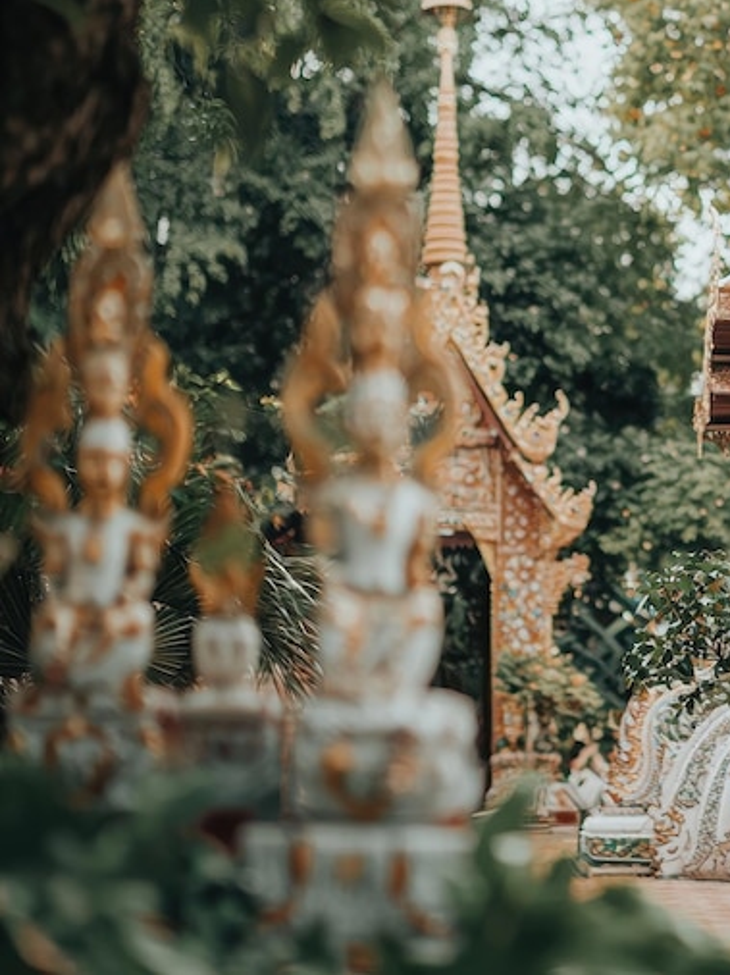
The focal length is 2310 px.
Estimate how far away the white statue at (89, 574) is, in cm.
291.2
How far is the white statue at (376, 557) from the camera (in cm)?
267.2
